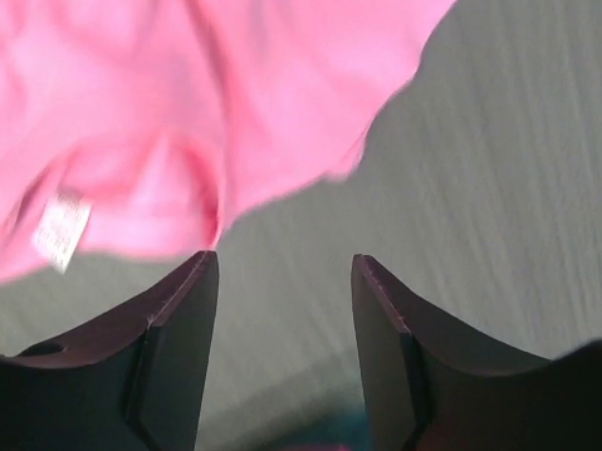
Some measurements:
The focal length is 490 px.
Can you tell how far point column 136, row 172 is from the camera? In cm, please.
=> about 24.0cm
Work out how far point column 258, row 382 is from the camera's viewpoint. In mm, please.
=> about 365mm
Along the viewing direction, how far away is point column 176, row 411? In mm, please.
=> about 100mm
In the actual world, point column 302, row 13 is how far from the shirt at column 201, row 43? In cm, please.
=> about 5.5cm
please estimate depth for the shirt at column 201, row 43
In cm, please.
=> about 22.9cm
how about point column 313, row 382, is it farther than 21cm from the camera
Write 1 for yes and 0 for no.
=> 1
